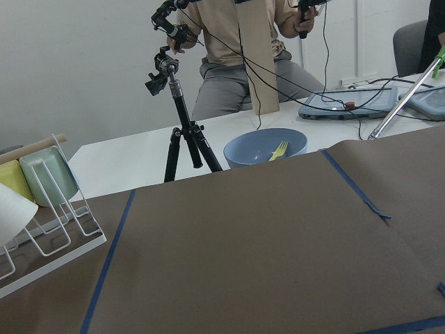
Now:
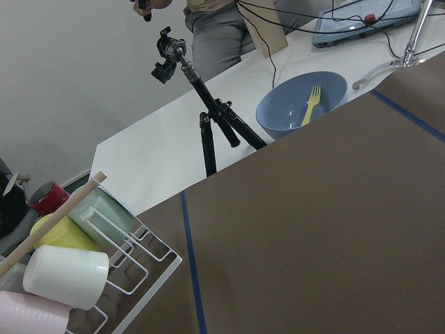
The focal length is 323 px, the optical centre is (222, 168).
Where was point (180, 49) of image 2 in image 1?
[172, 66]
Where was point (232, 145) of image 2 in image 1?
[194, 166]
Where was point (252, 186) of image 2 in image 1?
[195, 197]
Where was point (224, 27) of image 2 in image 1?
[231, 82]
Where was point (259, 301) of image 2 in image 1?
[156, 284]
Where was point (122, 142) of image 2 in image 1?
[105, 148]
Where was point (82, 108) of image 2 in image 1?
[85, 118]
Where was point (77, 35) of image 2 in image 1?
[105, 54]
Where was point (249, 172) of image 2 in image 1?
[198, 186]
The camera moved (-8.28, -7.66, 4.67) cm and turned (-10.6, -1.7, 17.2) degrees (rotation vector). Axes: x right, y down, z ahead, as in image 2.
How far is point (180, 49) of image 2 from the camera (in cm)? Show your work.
Same point in image 1: (172, 66)
Lens distortion: small
Without the rotation = (172, 66) rotated by (10.6, 1.7, -17.2) degrees = (139, 17)
Shift in x = 139 - 180 = -41 px
Pixels from centre = 139 - 222 = -83 px
Depth = (focal length · move right - pixels from centre · move ahead) / shift = (323 · (-8.28) - (-83) · 4.67) / (-41) = (-2674.44 - (-387.61)) / (-41) = -2286.83 / (-41) = 55.8 cm
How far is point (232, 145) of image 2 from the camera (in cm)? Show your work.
Same point in image 1: (194, 166)
Lens distortion: small
Without the rotation = (194, 166) rotated by (10.6, 1.7, -17.2) degrees = (195, 114)
Shift in x = 195 - 232 = -37 px
Pixels from centre = 195 - 222 = -27 px
Depth = (focal length · move right - pixels from centre · move ahead) / shift = (323 · (-8.28) - (-27) · 4.67) / (-37) = (-2674.44 - (-126.09)) / (-37) = -2548.35 / (-37) = 68.9 cm
